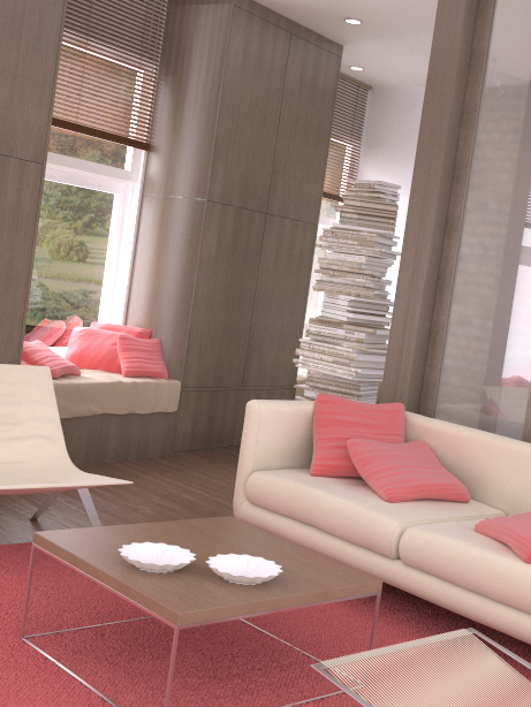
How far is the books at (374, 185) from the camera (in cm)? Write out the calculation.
Endpoints: (350, 185), (401, 187)
Physical size: about 34.3 cm
Apparent size = sqrt((401 - 350)^2 + (187 - 185)^2) = 51 px
Focal length: about 1020 px
Depth = focal length * physical size / apparent size = 1020 * 34.3 / 51 = 686.0 cm
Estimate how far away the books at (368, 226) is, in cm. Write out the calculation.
Endpoints: (339, 222), (395, 228)
Physical size: about 37.7 cm
Apparent size = sqrt((395 - 339)^2 + (228 - 222)^2) = 56 px
Depth = focal length * physical size / apparent size = 1020 * 37.7 / 56 = 686.7 cm
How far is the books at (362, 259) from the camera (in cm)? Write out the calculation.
Endpoints: (321, 257), (395, 260)
Physical size: about 49.7 cm
Apparent size = sqrt((395 - 321)^2 + (260 - 257)^2) = 74 px
Depth = focal length * physical size / apparent size = 1020 * 49.7 / 74 = 685.1 cm
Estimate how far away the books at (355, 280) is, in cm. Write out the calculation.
Endpoints: (319, 276), (391, 284)
Physical size: about 48.2 cm
Apparent size = sqrt((391 - 319)^2 + (284 - 276)^2) = 72 px
Depth = focal length * physical size / apparent size = 1020 * 48.2 / 72 = 682.8 cm
